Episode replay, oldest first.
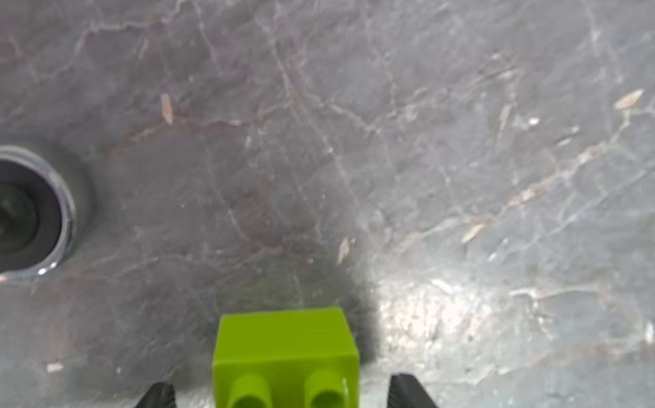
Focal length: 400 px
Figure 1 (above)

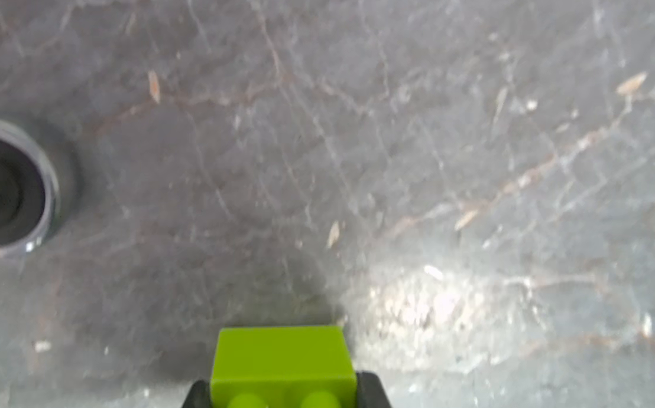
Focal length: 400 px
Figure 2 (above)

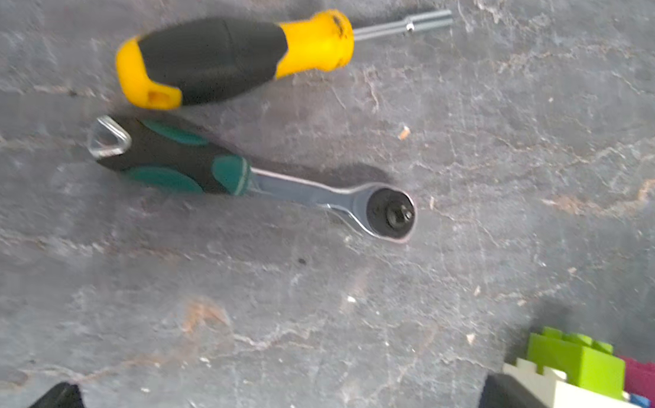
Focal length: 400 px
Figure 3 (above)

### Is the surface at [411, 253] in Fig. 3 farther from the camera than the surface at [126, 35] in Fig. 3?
Yep.

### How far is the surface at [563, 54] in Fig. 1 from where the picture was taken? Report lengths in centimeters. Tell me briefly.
Approximately 10.1 cm.

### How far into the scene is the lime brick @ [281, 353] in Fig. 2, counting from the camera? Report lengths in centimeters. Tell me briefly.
Roughly 9.5 cm.

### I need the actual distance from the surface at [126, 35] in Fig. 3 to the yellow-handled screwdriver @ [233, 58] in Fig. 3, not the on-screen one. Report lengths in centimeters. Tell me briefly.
Just about 5.5 cm.

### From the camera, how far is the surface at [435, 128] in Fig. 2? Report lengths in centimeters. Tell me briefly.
It's about 9.8 cm away.

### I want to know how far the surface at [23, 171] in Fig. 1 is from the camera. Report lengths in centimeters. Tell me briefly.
It's 7.1 cm away.

